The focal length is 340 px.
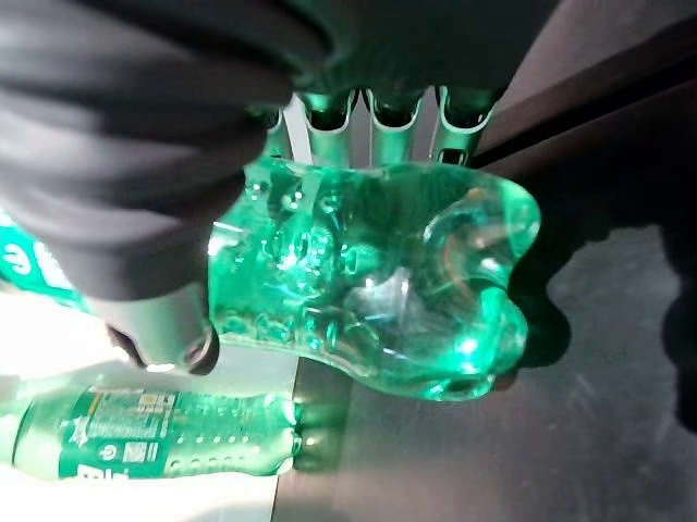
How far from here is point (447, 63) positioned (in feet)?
0.221

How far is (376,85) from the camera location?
0.071m

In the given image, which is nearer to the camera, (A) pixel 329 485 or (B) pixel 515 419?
(B) pixel 515 419

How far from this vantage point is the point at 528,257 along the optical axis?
0.106m

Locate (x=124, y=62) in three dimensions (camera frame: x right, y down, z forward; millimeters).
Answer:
(-22, -23, 37)

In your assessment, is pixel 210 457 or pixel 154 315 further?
pixel 210 457

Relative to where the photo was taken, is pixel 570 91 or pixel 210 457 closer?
pixel 570 91

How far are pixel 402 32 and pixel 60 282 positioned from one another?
11.6 centimetres

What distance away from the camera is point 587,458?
81mm

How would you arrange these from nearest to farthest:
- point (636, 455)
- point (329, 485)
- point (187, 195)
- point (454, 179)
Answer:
point (187, 195) < point (636, 455) < point (454, 179) < point (329, 485)

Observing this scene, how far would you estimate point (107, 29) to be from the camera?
35 mm

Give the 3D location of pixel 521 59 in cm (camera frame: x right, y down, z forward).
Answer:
(3.8, -4.4, 7.0)

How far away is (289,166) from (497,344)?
0.076 m

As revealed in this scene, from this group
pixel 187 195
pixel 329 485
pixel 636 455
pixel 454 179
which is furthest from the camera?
pixel 329 485

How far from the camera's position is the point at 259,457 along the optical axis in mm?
290

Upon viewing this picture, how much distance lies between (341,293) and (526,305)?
0.185ft

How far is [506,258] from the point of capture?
0.300ft

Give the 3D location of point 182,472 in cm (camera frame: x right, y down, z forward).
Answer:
(-11.6, 15.2, 26.8)

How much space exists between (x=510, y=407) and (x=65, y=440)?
287 mm

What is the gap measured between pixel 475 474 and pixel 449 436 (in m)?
0.016

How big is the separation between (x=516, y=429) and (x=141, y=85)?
0.118 m

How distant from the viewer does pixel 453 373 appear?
0.295 feet

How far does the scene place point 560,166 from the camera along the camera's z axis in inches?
3.95
